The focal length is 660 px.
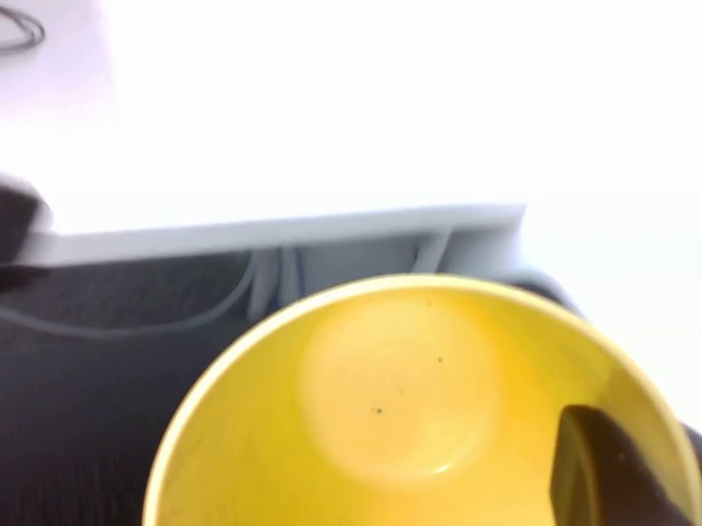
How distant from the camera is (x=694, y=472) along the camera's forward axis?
0.091m

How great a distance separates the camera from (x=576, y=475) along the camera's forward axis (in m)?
0.101

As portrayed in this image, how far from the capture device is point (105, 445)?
0.281 metres

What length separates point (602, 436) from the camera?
0.324 ft

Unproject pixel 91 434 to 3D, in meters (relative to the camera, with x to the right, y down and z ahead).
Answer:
(-0.106, 0.069, 0.284)

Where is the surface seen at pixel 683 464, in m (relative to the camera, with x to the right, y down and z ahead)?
(0.048, 0.027, 0.093)

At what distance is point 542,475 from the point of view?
0.499 feet

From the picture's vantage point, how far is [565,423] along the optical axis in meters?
0.109

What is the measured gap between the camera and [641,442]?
10.4cm

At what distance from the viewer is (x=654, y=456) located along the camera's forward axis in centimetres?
10.0

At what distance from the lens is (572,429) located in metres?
0.105

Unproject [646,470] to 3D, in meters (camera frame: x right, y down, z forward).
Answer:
(0.041, 0.027, 0.090)
